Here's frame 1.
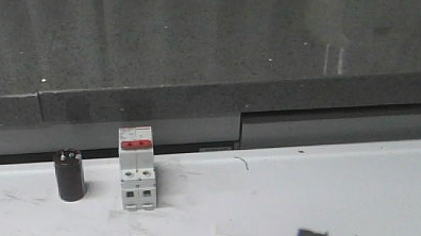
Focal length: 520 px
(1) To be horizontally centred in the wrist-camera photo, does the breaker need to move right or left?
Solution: right
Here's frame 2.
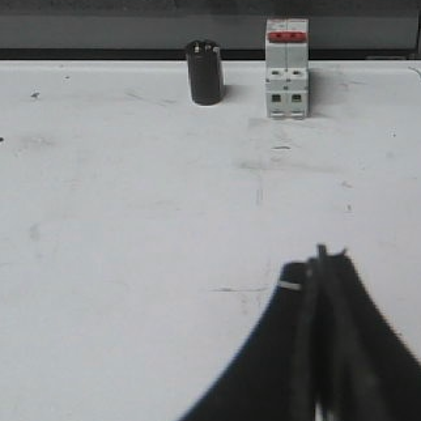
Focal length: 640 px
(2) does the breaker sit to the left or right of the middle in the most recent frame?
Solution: right
